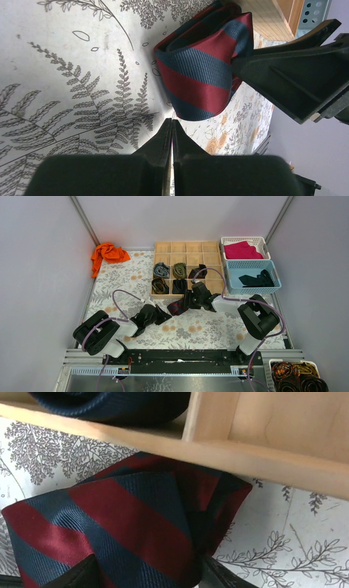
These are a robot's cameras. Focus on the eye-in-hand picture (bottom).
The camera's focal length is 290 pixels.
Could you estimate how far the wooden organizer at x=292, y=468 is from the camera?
80 mm.
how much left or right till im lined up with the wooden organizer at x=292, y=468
40 mm to the right.
